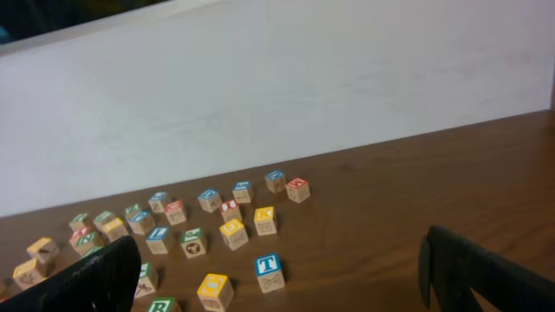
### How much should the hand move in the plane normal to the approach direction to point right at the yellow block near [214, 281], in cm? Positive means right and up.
[-7.5, -21.1]

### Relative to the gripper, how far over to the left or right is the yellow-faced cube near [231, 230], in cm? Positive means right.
-6.6

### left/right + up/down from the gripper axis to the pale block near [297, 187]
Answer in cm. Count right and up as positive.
[+3.7, -18.3]

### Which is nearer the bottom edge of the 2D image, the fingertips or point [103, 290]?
point [103, 290]

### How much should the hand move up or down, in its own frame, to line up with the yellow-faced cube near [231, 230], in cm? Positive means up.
-20.7

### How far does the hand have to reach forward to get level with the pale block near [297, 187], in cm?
34.9

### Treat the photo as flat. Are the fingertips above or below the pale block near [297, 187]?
below

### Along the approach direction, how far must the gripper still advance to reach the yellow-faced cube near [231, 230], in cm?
26.5

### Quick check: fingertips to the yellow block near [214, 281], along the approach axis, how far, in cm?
17.5

